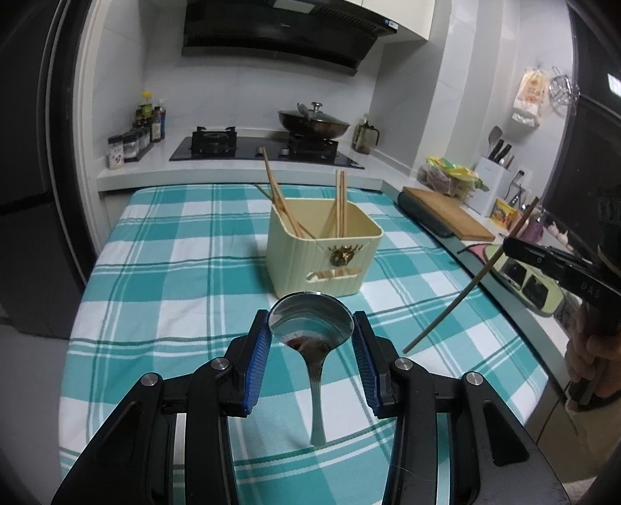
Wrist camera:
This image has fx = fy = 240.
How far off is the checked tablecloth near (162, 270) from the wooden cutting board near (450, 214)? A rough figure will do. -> Roughly 77 cm in a straight line.
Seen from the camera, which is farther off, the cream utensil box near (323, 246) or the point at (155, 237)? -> The point at (155, 237), I'd say.
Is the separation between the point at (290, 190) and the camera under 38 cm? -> No.
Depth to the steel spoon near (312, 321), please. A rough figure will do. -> Roughly 11 cm from the viewpoint.
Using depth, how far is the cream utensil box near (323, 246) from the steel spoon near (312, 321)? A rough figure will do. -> approx 22 cm
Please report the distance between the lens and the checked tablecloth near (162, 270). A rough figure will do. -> Estimated at 37 cm.
